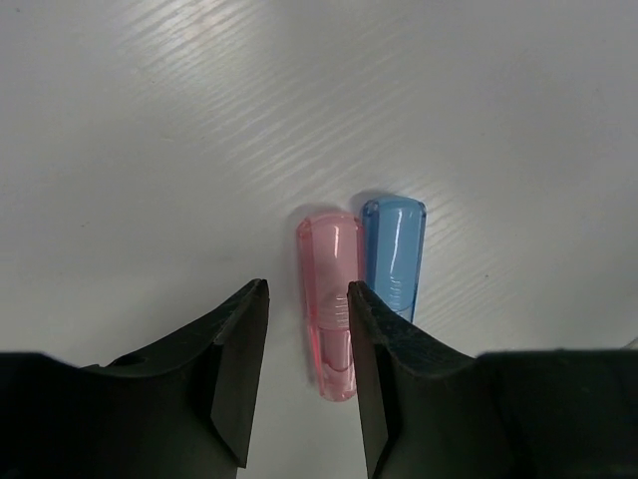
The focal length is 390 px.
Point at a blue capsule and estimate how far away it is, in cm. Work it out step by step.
Position in the image: (396, 254)
Opposite edges: (364, 254), (421, 260)
Apparent size = √((421 − 364)² + (260 − 254)²) = 57 px
Physical size ≈ 2.5 cm
Distance = focal length × physical size / apparent size = 390 × 2.5 / 57 = 17.1 cm
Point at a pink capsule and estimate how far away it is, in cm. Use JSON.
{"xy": [334, 299], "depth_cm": 16.5}
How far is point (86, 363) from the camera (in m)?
0.153
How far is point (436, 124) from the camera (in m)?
0.171
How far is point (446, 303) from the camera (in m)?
0.189
